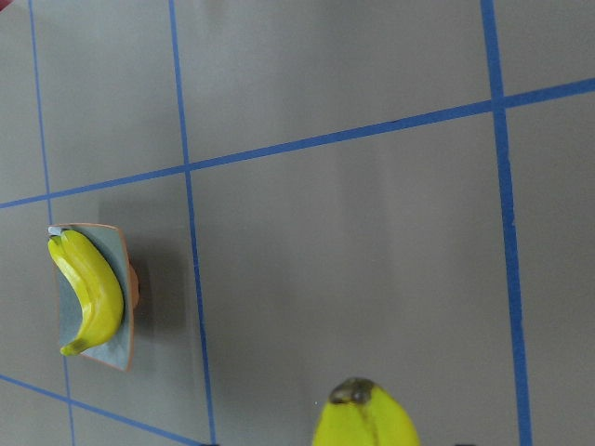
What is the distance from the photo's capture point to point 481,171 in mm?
379

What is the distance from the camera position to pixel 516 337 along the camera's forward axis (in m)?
0.37

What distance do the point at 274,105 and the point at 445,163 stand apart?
21.3cm

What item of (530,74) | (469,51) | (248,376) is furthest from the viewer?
(248,376)

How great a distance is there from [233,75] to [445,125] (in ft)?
0.91

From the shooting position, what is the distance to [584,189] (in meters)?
0.34

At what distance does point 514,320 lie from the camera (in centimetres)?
37.1

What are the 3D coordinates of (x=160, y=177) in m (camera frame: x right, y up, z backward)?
(-0.203, 0.066, -0.633)

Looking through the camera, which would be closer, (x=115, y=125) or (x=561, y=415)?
(x=561, y=415)

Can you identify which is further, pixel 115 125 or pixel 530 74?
pixel 115 125

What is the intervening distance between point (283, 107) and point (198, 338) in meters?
0.34

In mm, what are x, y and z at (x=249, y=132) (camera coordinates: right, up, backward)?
(-59, 110, -530)

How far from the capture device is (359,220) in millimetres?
451

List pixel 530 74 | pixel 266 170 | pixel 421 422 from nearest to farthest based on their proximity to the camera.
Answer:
pixel 530 74 → pixel 421 422 → pixel 266 170

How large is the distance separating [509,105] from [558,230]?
0.11 metres

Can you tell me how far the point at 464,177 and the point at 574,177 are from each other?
84mm

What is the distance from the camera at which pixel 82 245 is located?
2.136 ft

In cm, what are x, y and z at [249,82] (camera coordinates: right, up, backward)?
(-5.9, 17.1, -52.5)

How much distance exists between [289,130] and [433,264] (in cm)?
21.9

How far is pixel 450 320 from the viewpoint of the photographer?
0.40 metres

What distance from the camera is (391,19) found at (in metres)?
0.42

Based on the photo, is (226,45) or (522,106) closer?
(522,106)

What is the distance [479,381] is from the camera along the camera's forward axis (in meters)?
0.39
